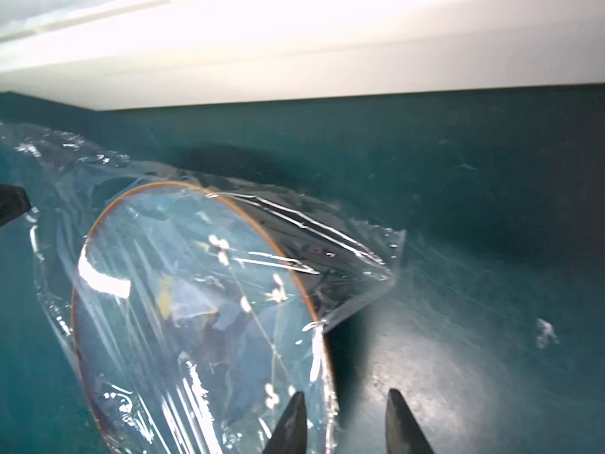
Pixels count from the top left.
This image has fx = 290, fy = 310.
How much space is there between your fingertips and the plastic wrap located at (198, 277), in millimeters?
116 mm.
